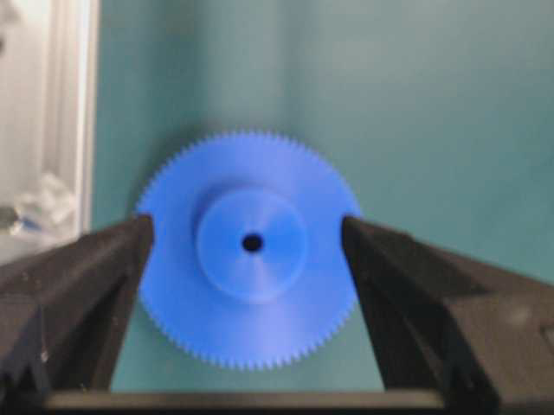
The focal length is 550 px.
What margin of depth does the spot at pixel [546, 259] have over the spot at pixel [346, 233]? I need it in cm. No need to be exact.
around 13 cm
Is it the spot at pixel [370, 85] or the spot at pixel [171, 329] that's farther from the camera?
the spot at pixel [370, 85]
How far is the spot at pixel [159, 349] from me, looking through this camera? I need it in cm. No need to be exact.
around 27 cm
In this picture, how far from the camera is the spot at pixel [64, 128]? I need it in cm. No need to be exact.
around 26 cm
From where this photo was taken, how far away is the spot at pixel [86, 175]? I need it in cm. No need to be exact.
around 28 cm
